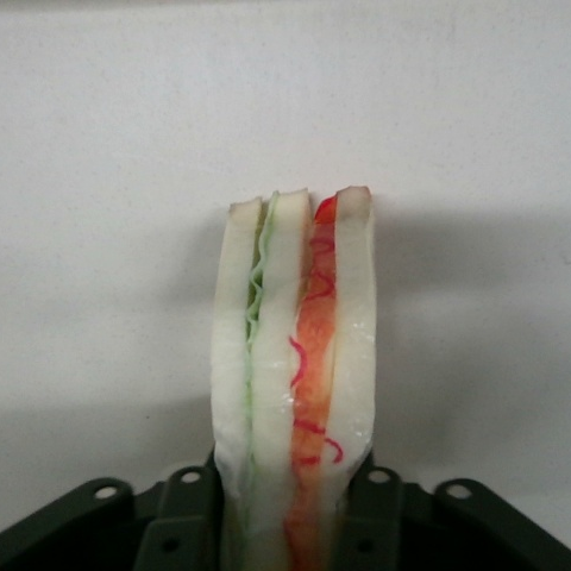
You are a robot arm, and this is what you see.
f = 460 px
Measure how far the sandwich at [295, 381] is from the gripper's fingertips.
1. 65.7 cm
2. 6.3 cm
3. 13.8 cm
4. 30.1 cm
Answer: 2.
